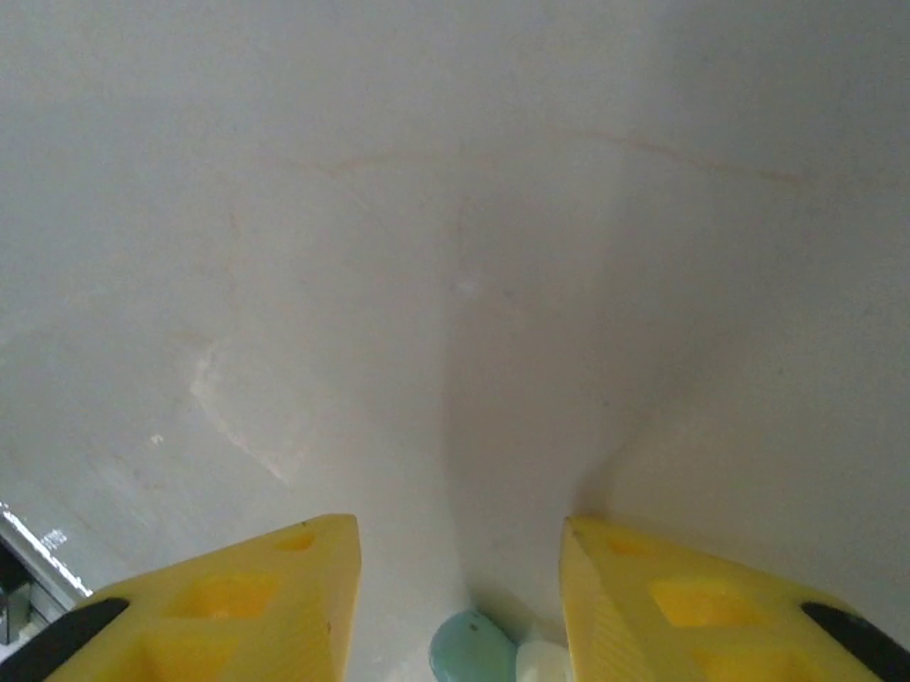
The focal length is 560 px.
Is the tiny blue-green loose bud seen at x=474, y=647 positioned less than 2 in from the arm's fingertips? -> Yes
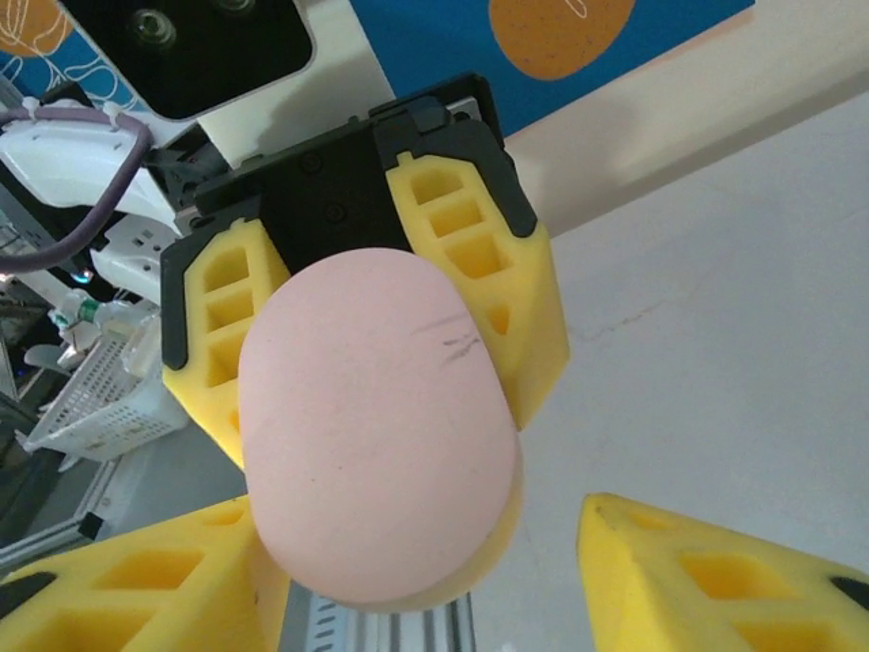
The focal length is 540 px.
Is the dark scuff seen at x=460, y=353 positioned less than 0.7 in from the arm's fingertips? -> No
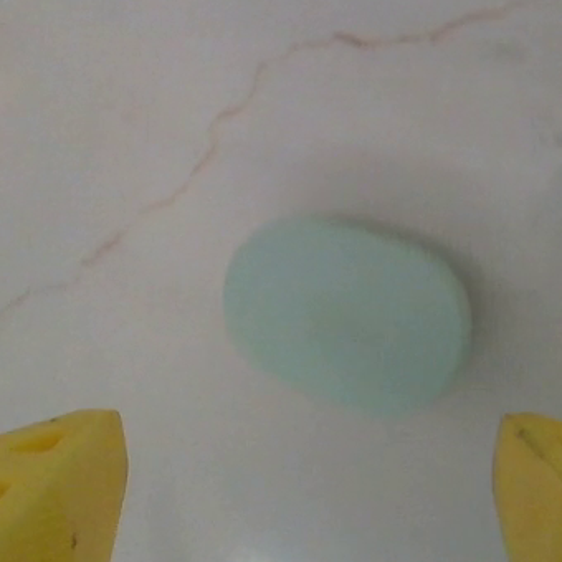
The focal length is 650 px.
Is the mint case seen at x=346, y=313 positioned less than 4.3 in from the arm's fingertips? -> Yes
